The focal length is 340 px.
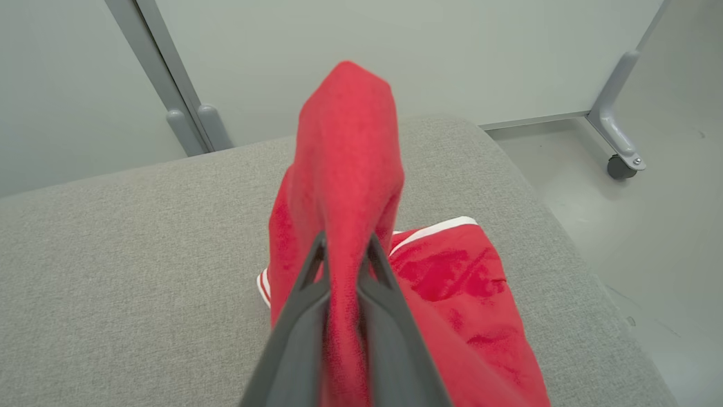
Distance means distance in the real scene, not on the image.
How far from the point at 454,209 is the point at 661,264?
2.338ft

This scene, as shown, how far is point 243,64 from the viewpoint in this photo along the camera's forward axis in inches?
25.52

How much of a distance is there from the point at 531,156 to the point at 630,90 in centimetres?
51.8

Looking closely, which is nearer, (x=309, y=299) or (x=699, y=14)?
(x=309, y=299)

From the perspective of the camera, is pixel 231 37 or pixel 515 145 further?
pixel 515 145

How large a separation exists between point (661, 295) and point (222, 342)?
0.882 meters

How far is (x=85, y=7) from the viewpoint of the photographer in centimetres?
51.0

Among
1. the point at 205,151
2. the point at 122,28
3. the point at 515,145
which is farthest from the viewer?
the point at 515,145

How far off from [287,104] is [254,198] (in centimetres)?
42.8

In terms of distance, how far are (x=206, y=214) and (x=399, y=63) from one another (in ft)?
1.755

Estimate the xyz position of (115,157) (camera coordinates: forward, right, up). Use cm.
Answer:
(72.9, -56.5, 10.6)

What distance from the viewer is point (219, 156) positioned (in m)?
0.440

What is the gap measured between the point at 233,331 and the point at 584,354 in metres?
0.291

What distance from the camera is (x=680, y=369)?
654 mm

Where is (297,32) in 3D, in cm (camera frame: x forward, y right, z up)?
(62.8, -11.9, 31.6)

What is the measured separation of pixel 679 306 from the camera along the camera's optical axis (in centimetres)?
72.9

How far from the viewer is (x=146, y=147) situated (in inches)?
28.85

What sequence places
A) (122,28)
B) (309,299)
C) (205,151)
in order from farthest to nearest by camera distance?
1. (205,151)
2. (122,28)
3. (309,299)

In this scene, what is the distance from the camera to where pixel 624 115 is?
3.599ft

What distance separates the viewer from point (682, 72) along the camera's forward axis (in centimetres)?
124.2

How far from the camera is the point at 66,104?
0.612 m

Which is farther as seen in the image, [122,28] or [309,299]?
[122,28]

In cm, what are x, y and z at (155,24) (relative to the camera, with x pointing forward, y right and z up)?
(55.8, -35.6, 31.1)
